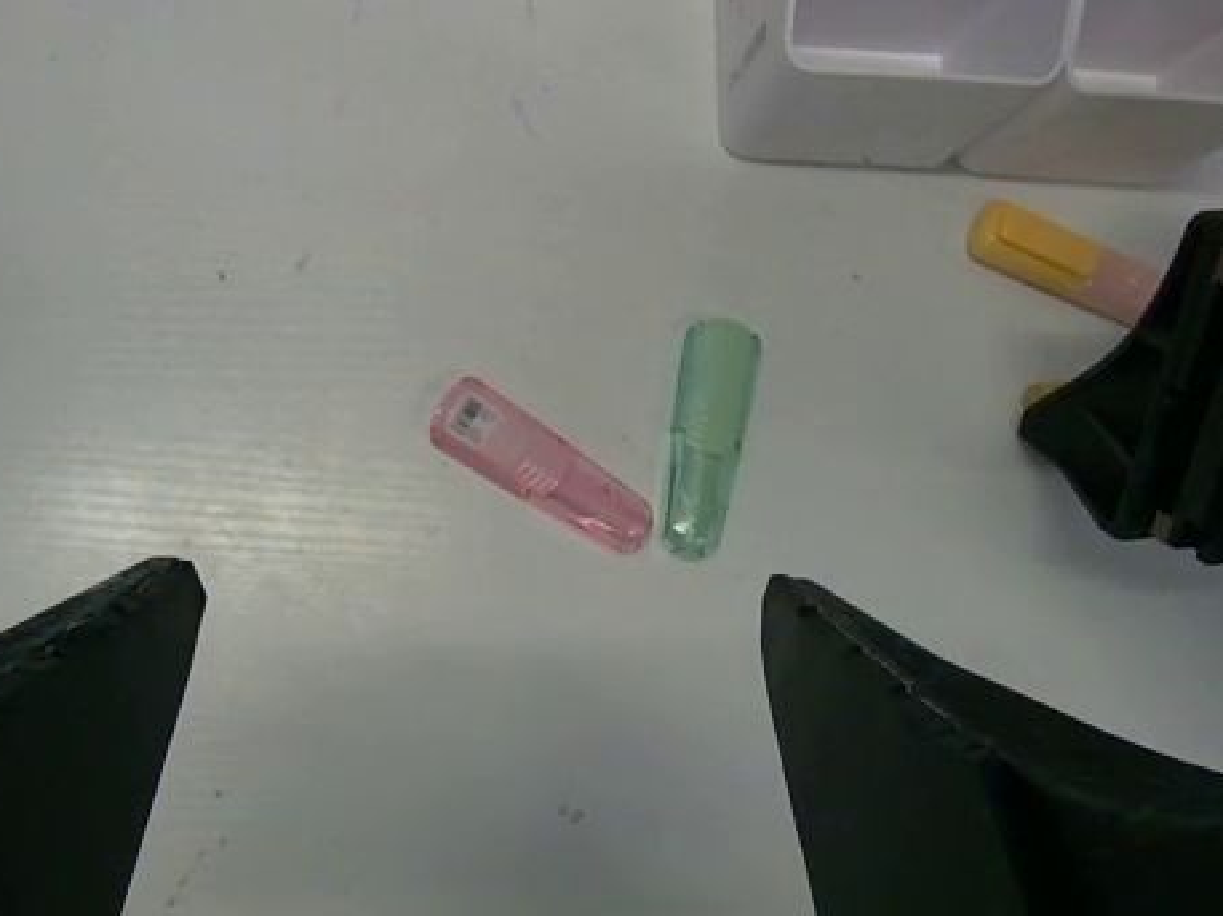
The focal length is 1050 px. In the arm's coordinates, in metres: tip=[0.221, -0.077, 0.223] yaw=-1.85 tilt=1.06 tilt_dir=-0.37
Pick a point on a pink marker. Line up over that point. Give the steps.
Pink marker: pixel (540, 466)
Spot straight below the gripper: (403, 629)
Error right in the picture ≈ 0.044 m
Error up in the picture ≈ 0.055 m
Picture right, in the arm's axes = (cos(yaw), sin(yaw)) = (cos(-1.85), sin(-1.85)) = (-0.276, -0.961)
Picture up, in the arm's axes = (-sin(yaw), cos(yaw)) = (0.961, -0.276)
Move = error right × picture right + error up × picture up = 0.044 × (-0.276, -0.961) + 0.055 × (0.961, -0.276) = (0.041, -0.057) m
Target = tip + move = (0.221, -0.077) + (0.041, -0.057) = (0.262, -0.134) m
Length of the move = √(0.041² + (-0.057)²) = 0.070 m
Lined up before the move (within 0.02 m)? 0.070 ≥ 0.02, so no
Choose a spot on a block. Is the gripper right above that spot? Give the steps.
Block: pixel (714, 420)
Spot straight below the gripper: (403, 629)
Error right in the picture ≈ 0.106 m
Error up in the picture ≈ 0.074 m
Picture right, in the arm's axes = (cos(yaw), sin(yaw)) = (cos(-1.85), sin(-1.85)) = (-0.276, -0.961)
Picture up, in the arm's axes = (-sin(yaw), cos(yaw)) = (0.961, -0.276)
Move = error right × picture right + error up × picture up = 0.106 × (-0.276, -0.961) + 0.074 × (0.961, -0.276) = (0.042, -0.122) m
Target = tip + move = (0.221, -0.077) + (0.042, -0.122) = (0.263, -0.199) m
Length of the move = √(0.042² + (-0.122)²) = 0.129 m
Lined up (within 0.02 m)? 0.129 ≥ 0.02, so no
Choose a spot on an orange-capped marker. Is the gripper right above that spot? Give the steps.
Orange-capped marker: pixel (1064, 257)
Spot straight below the gripper: (403, 629)
Error right in the picture ≈ 0.240 m
Error up in the picture ≈ 0.140 m
Picture right, in the arm's axes = (cos(yaw), sin(yaw)) = (cos(-1.85), sin(-1.85)) = (-0.276, -0.961)
Picture up, in the arm's axes = (-sin(yaw), cos(yaw)) = (0.961, -0.276)
Move = error right × picture right + error up × picture up = 0.240 × (-0.276, -0.961) + 0.140 × (0.961, -0.276) = (0.068, -0.269) m
Target = tip + move = (0.221, -0.077) + (0.068, -0.269) = (0.289, -0.346) m
Length of the move = √(0.068² + (-0.269)²) = 0.277 m
Lined up (within 0.02 m)? 0.277 ≥ 0.02, so no
